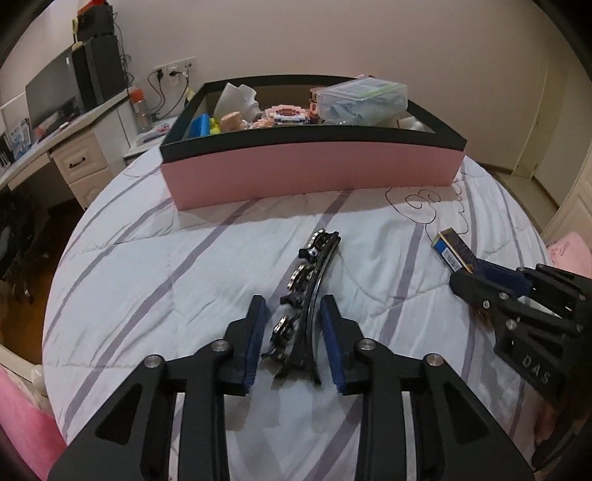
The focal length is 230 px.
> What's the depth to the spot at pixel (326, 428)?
0.077 m
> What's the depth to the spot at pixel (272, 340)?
0.103 m
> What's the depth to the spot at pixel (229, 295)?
0.121 m
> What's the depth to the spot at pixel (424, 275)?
0.131 m
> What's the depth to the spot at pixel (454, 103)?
1.183 m
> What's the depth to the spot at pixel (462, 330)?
0.104 m
